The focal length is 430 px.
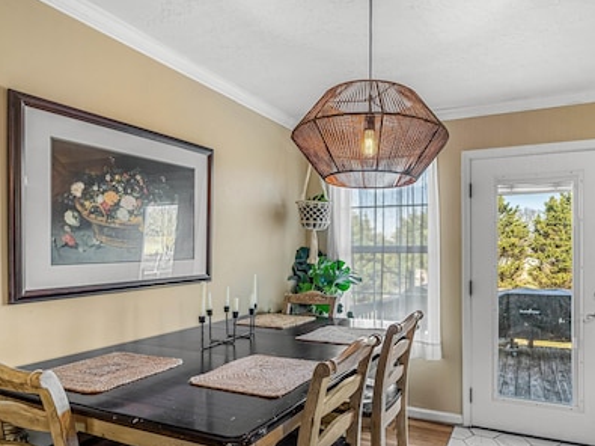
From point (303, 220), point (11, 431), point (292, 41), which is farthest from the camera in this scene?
point (303, 220)

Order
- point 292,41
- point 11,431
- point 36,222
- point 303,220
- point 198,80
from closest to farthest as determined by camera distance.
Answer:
point 11,431 → point 36,222 → point 292,41 → point 198,80 → point 303,220

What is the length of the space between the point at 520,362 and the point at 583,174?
1432 millimetres

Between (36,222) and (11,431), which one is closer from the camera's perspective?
(11,431)

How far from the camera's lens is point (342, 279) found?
342cm

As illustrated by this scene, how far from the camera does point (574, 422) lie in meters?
2.70

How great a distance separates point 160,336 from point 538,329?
8.24 ft

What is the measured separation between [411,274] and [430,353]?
0.63 meters

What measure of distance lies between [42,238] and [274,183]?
179cm

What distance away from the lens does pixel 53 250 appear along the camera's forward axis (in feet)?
6.76

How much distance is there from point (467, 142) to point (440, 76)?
72cm

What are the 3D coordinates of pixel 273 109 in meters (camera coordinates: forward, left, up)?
(3.48, 0.16, 0.87)

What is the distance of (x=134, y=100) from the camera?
2.47 m

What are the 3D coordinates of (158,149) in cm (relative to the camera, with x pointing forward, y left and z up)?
(254, 73, 39)

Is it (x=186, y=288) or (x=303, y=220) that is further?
(x=303, y=220)

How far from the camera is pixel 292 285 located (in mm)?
3700

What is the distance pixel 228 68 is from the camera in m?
2.83

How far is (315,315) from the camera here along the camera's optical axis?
3.06 metres

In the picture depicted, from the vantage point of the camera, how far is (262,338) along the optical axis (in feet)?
7.73

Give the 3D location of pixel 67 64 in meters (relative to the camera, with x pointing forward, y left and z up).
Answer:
(2.18, 1.00, 0.70)

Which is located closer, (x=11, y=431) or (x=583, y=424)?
(x=11, y=431)

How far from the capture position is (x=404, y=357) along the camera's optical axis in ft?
7.08

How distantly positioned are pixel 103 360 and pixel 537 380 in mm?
2760
